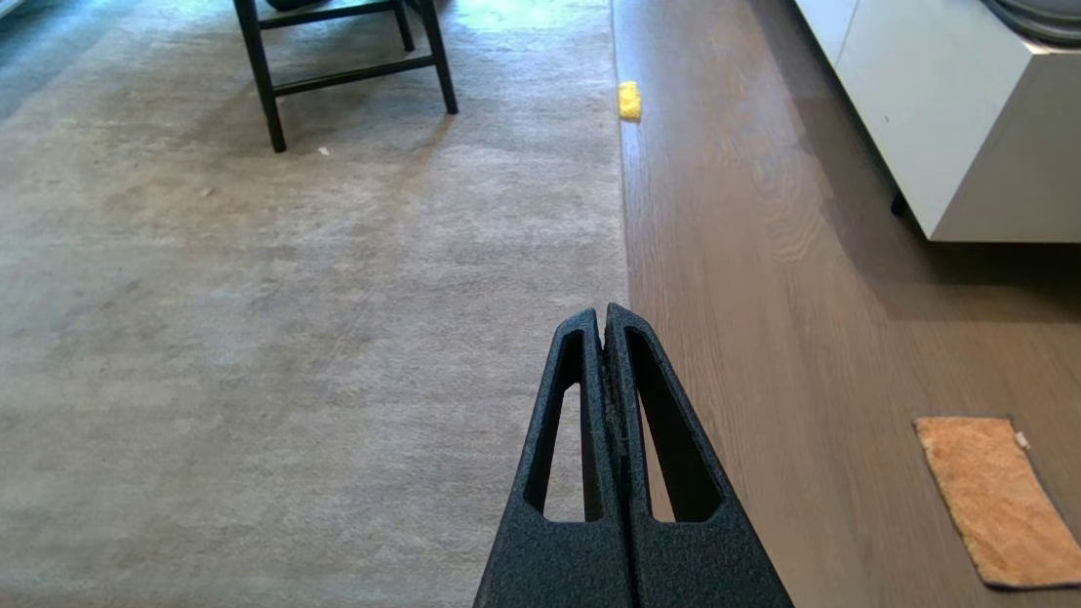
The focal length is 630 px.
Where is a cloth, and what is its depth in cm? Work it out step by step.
Position in the image: (1000, 501)
Edges: (951, 417), (1046, 587)
Size in pixels = sqrt((1046 - 951)^2 + (587 - 417)^2) = 195 px
Physical size: about 24.4 cm
Distance = focal length * physical size / size in pixels = 630 * 24.4 / 195 = 78.8 cm
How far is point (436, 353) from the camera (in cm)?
100.1
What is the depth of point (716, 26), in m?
1.77
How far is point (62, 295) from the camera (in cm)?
109.7
